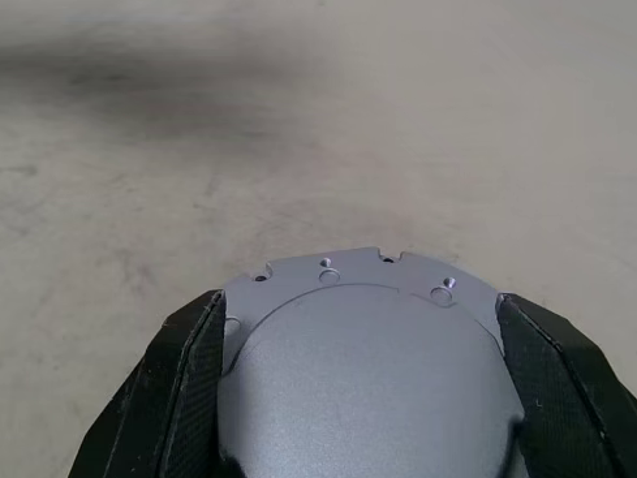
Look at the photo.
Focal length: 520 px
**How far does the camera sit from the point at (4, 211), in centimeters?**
17.4

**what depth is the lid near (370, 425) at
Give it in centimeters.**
8.8

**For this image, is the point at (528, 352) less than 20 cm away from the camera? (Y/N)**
Y.

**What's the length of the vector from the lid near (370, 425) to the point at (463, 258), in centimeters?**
8.7

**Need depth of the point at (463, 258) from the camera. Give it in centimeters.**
16.2

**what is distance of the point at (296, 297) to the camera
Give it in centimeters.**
10.8

